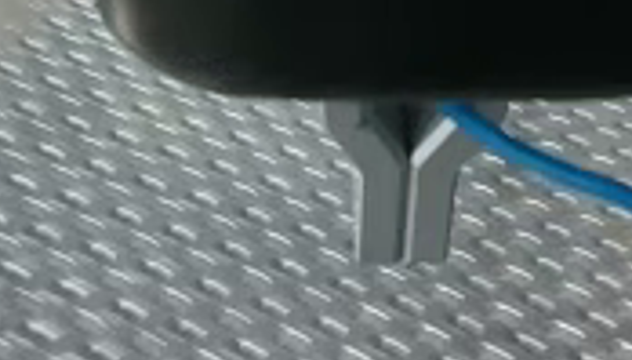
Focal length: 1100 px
**Question:** How much distance separates the camera from the spot at pixel (9, 289)? Reply in plain English.
**Answer:** It's 35 cm away.

**Question:** How much distance separates the camera from the spot at pixel (390, 321)? Reply in plain English.
**Answer:** It's 35 cm away.

**Question:** How much distance separates the camera from the spot at pixel (179, 183)? Reply in plain English.
**Answer:** It's 40 cm away.

**Question:** How much distance separates the camera from the spot at pixel (252, 238)? Reply in plain English.
**Answer:** It's 38 cm away.

